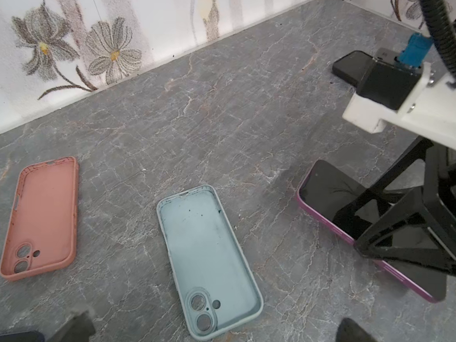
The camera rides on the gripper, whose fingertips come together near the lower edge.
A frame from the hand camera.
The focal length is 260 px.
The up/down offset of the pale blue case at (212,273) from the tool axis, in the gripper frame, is 5 inches down.
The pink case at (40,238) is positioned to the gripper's left.
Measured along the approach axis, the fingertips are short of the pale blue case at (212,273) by 6 inches.
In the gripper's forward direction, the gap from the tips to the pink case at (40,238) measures 7 inches.
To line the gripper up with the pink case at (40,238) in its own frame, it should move 8 inches left and 4 inches down.
